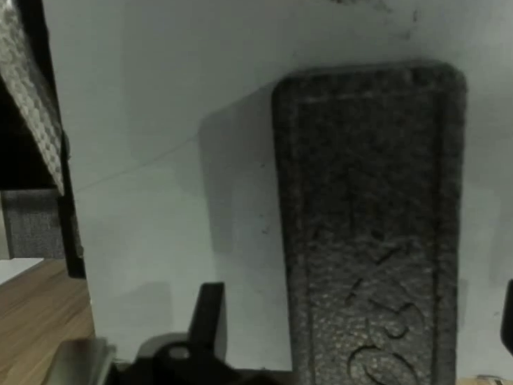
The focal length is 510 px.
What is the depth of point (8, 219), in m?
1.23
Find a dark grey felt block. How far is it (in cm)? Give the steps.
Location: (367, 121)
Edges: (284, 245), (458, 234)
Span in pixels = sqrt((458 - 284)^2 + (245 - 234)^2) = 174 px
Real span: about 5.0 cm
Depth = focal length * real span / span in pixels = 510 * 5.0 / 174 = 14.7 cm
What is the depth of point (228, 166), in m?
0.17
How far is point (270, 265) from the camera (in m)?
0.18
